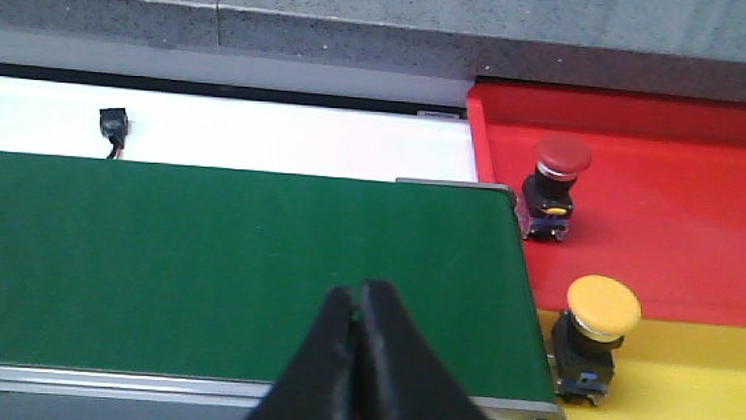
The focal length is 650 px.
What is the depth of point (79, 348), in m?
0.315
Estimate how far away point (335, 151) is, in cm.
55.5
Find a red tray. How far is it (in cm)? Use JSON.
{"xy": [681, 195], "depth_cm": 53.8}
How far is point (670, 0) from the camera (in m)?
0.616
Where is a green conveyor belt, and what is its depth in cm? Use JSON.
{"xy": [121, 266], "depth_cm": 35.4}
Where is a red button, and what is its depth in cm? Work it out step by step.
Location: (562, 152)
Edge pixels: (537, 154), (590, 154)
Span in pixels = 590 − 537 = 53 px
Real span ≈ 3.6 cm
Depth = focal length × real span / span in pixels = 650 × 3.6 / 53 = 44.2 cm
